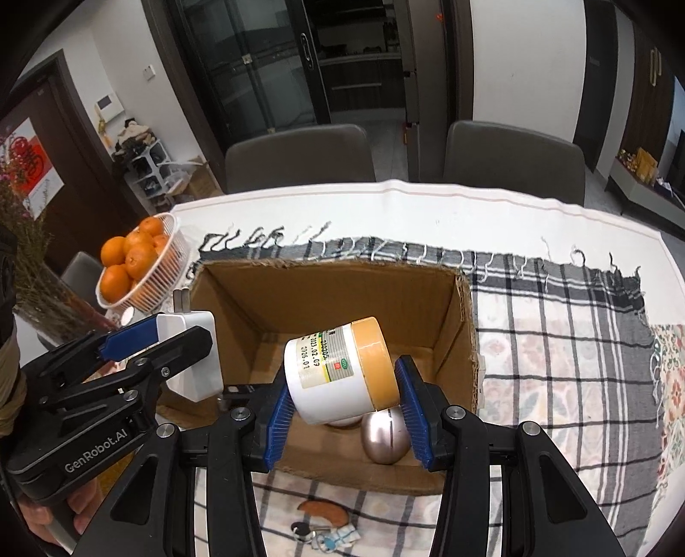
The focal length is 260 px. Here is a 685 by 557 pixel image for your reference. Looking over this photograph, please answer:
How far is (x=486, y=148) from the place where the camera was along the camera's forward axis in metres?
0.440

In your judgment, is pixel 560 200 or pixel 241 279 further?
pixel 560 200

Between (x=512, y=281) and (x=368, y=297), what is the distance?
0.245 m

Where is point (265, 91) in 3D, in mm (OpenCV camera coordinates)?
(-442, -1116, 1080)

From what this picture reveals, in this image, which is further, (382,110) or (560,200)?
(382,110)

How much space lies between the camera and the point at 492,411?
24.3 cm

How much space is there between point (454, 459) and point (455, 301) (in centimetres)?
14.4

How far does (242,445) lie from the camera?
0.065 m

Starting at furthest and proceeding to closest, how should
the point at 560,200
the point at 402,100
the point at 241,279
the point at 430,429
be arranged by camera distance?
1. the point at 402,100
2. the point at 560,200
3. the point at 241,279
4. the point at 430,429

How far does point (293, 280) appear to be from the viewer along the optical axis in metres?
0.224

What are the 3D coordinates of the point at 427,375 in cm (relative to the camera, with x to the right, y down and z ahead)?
(8.9, 8.9, 27.4)

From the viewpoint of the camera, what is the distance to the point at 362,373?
92mm

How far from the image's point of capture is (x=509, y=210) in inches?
16.16

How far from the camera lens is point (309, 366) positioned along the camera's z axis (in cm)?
9.5

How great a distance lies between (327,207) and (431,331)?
1.074 ft

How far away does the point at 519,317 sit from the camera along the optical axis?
0.975 feet

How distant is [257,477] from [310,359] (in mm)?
256
